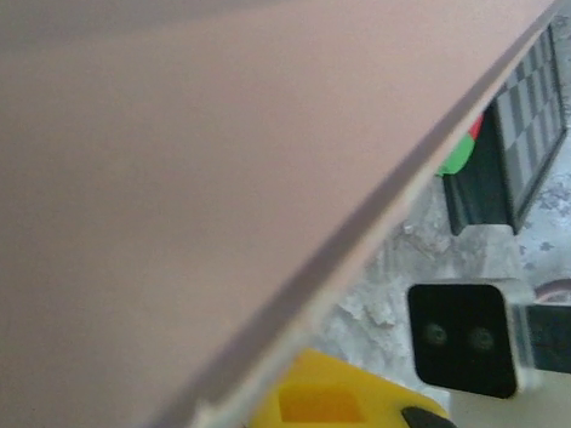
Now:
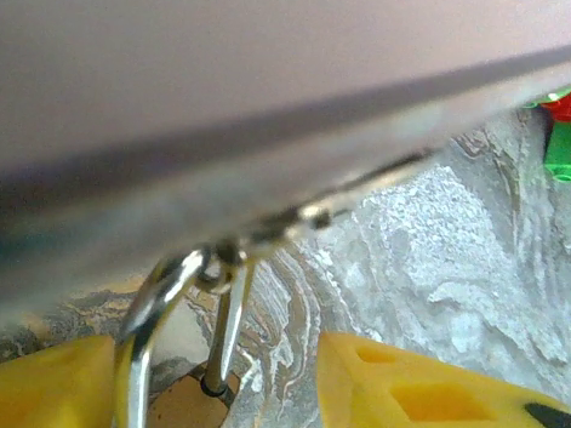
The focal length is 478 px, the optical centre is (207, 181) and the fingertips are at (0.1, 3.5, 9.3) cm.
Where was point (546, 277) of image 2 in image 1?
[385, 255]
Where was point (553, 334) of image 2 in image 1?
[385, 303]
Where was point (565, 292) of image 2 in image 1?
[400, 267]
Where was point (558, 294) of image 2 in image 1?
[394, 269]
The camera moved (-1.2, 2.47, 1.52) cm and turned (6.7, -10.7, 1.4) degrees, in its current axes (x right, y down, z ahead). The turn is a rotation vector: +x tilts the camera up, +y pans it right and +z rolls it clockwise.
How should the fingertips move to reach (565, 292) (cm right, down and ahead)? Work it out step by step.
Match in image 1: (400, 267)
Lens distortion: too large to triangulate
Depth by eye ~ 24.4 cm
Right of the camera ~ 18.6 cm
Down from the camera ~ 5.8 cm
Offset = (right, down, depth) - fingertips = (18.6, 5.8, 24.4) - (0.1, 3.5, 9.3) = (18.5, 2.3, 15.1) cm
Would closing now pinch that exact spot? no
